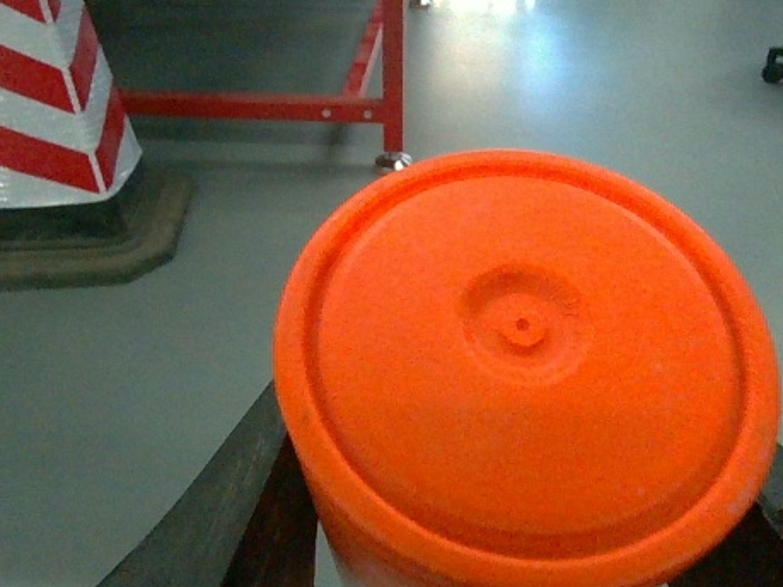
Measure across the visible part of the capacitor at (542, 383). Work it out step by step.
Physical size ≈ 4.7 cm
Endpoints: (273, 383), (778, 383)
Size in pixels = 778 - 273 = 505 px
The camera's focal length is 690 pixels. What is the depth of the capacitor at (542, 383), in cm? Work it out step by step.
Distance = focal length × physical size / size in pixels = 690 × 4.7 / 505 = 6.4 cm
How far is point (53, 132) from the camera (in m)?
1.033
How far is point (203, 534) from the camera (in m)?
0.065
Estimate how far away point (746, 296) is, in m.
0.067
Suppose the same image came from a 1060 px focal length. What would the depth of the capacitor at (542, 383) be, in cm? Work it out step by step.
Distance = focal length × physical size / size in pixels = 1060 × 4.7 / 505 = 9.9 cm
